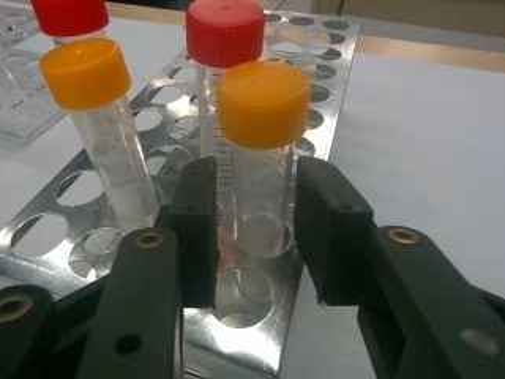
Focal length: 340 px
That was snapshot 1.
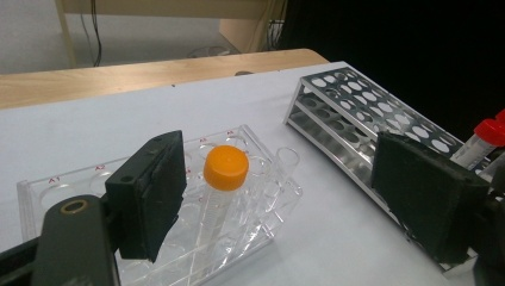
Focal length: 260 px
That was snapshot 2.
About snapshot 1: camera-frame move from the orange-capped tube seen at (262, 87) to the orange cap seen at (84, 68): 42 mm to the left, 10 mm up and 17 mm forward
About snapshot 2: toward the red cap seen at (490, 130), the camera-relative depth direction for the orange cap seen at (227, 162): farther
